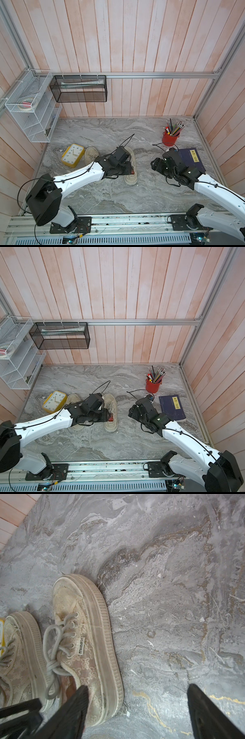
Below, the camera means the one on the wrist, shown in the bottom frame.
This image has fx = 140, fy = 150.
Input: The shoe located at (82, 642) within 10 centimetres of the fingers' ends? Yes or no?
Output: No.
